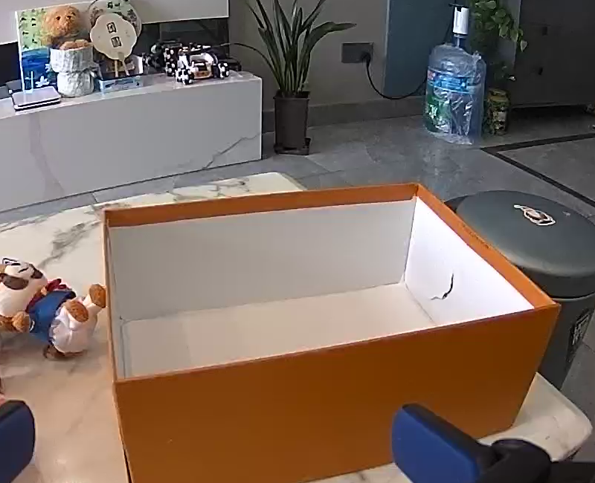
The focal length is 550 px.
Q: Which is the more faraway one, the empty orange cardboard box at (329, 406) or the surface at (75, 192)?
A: The surface at (75, 192)
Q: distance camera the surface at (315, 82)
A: 225.4 cm
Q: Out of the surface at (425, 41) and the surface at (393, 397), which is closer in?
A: The surface at (393, 397)
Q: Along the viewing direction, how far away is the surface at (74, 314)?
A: 39.4 cm
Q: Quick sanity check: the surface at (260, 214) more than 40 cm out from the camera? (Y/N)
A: Y
